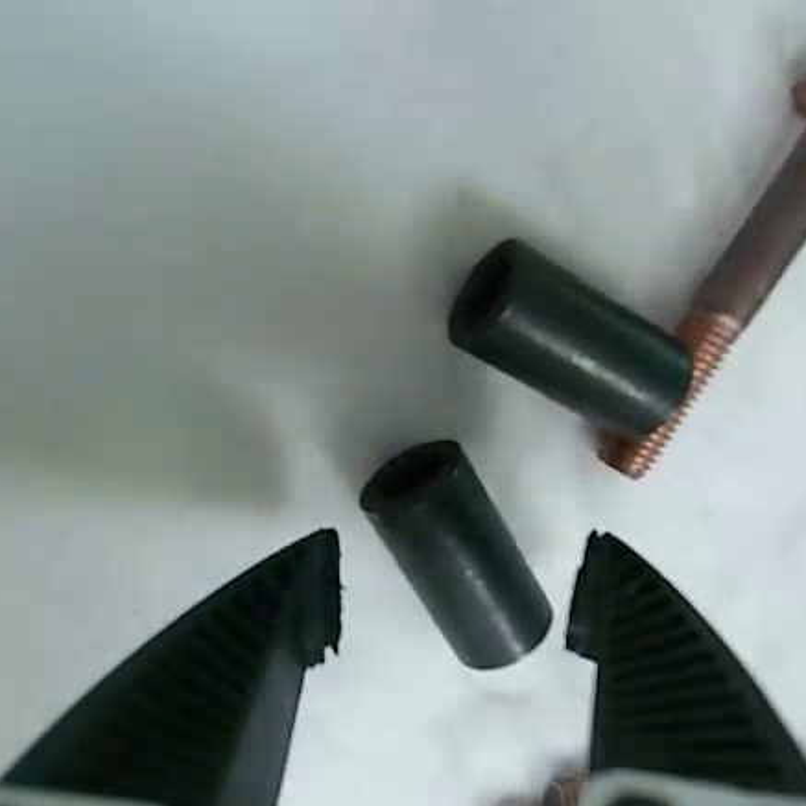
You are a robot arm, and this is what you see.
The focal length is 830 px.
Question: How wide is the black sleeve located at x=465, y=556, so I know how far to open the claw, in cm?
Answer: It measures about 2 centimetres.

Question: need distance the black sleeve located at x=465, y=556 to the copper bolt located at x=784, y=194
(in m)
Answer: I get 0.09 metres.

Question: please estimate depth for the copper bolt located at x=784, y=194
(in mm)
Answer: About 149 millimetres from the camera.

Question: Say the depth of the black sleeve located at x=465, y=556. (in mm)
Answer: Roughly 138 millimetres from the viewpoint.

